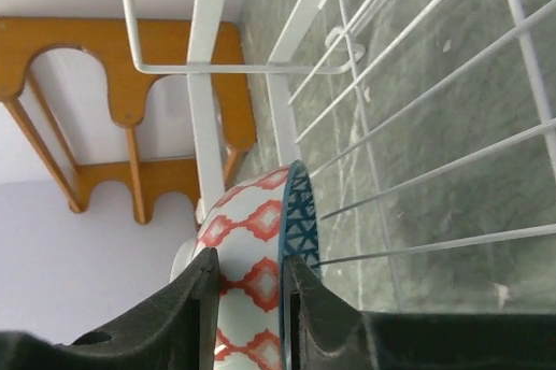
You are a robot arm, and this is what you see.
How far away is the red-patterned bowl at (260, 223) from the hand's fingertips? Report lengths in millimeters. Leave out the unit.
12
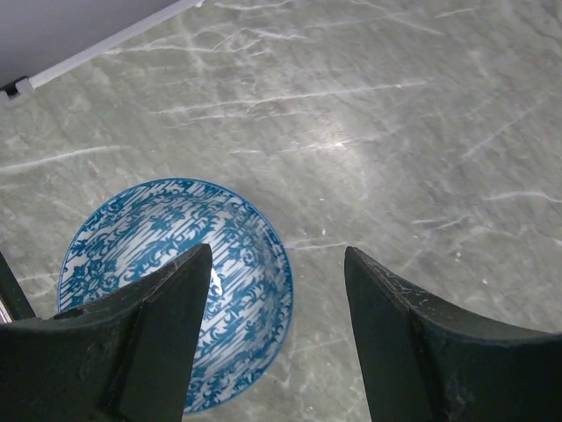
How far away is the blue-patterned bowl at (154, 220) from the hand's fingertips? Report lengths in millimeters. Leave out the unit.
95
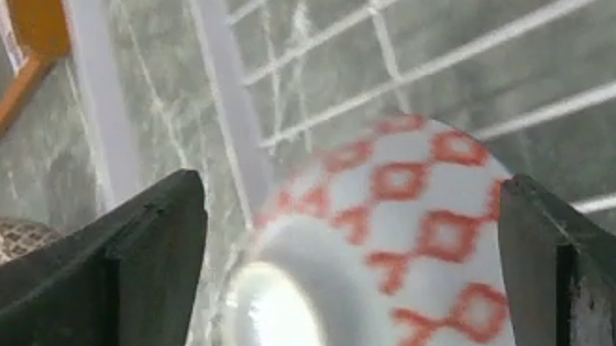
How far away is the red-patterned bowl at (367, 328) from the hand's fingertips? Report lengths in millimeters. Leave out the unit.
54
